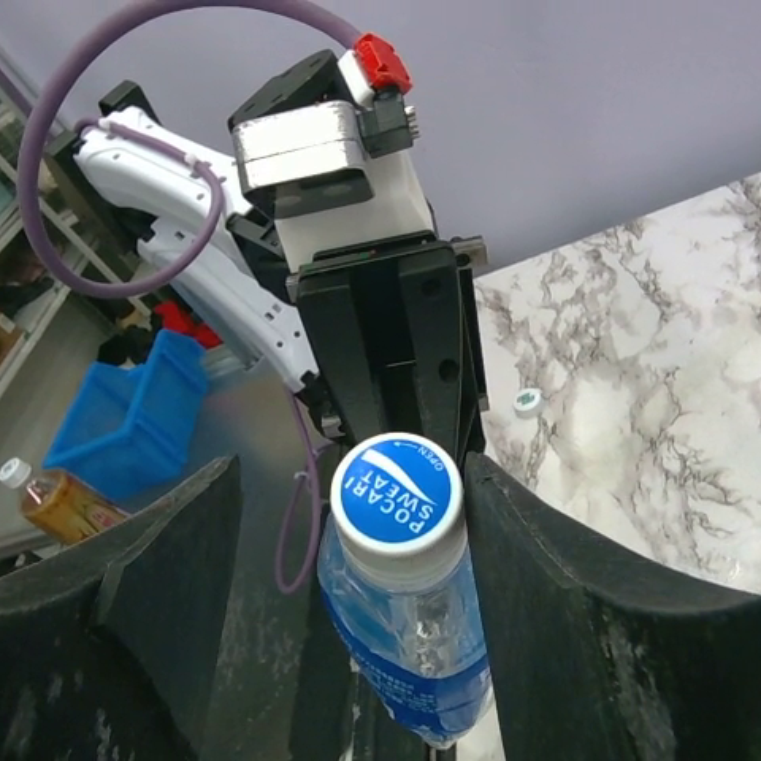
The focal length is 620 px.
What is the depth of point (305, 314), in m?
0.233
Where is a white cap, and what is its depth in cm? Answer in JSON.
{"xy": [16, 471], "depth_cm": 68.5}
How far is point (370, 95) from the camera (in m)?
0.204
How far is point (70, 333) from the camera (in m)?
2.676
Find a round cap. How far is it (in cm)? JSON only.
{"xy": [527, 405], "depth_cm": 61.6}
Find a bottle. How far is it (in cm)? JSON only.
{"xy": [62, 506], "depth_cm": 68.5}
